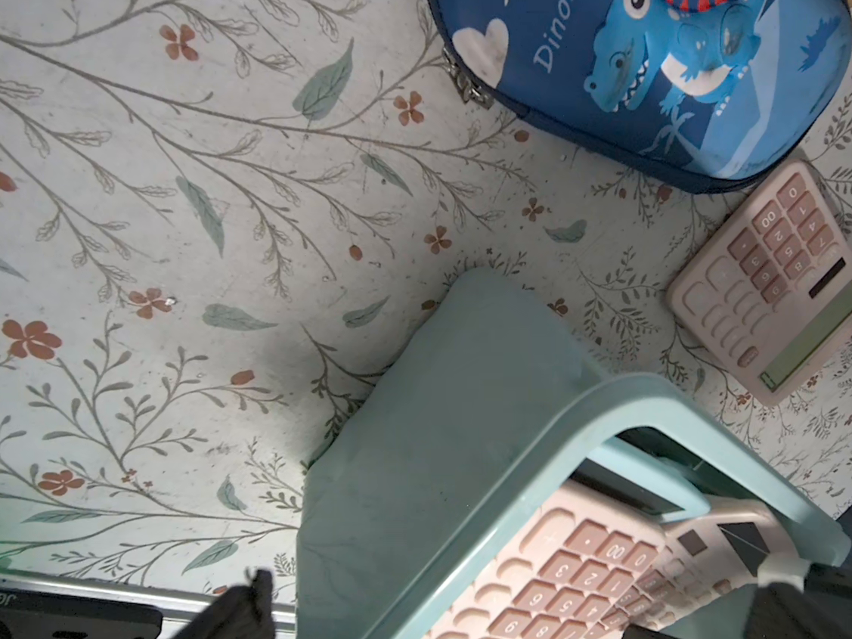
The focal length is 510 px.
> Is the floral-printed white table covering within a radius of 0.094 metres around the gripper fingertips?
Nope
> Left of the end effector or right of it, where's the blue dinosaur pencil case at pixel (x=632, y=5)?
From what I can see, right.
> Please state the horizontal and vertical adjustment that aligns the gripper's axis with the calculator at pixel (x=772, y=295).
The gripper should go 0.193 metres to the right and 0.060 metres down.
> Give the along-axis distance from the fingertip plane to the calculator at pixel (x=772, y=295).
Still 0.269 metres.
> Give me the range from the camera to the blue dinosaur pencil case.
I'd estimate 0.204 metres.
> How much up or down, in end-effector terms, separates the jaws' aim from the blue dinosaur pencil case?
About 0.102 metres up.
